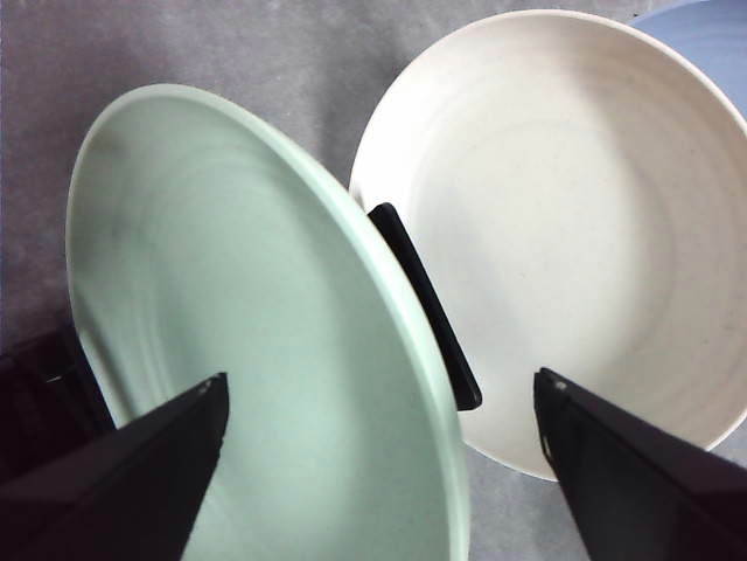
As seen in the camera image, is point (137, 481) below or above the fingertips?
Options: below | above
below
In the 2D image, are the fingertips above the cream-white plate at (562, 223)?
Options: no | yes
no
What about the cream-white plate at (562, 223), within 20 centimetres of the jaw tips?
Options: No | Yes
Yes
